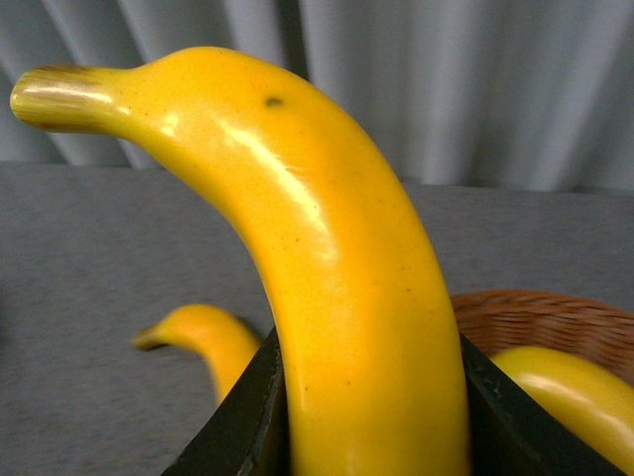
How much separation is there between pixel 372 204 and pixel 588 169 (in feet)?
1.438

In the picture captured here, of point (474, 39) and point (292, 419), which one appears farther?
point (474, 39)

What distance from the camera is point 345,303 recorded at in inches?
2.64

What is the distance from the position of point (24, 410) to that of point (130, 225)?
20.5 cm

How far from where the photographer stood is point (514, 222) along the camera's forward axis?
1.253ft

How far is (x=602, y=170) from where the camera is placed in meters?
0.414

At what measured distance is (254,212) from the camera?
0.075 m

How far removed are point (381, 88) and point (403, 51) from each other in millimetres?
42

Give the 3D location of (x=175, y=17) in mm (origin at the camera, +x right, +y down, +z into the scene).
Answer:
(-136, -216, 374)

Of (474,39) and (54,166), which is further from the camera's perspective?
(54,166)

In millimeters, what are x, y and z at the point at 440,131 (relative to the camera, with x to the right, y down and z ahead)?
(122, -111, 391)

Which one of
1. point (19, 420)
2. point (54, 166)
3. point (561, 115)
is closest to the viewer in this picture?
point (19, 420)

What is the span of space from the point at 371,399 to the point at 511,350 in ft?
0.722

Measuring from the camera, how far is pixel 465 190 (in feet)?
1.401

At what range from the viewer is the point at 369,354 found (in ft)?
0.216

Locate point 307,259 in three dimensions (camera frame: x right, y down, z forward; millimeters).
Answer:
(-2, 3, 70)

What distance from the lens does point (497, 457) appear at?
6.7 cm

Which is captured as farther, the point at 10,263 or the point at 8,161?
the point at 8,161

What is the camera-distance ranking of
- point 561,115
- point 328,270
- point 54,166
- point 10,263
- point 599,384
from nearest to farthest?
point 328,270 → point 599,384 → point 561,115 → point 10,263 → point 54,166

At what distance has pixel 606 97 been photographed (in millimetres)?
343

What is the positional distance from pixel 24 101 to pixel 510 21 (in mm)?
364

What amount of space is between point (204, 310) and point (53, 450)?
141 millimetres

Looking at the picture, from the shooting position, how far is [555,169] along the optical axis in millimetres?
398
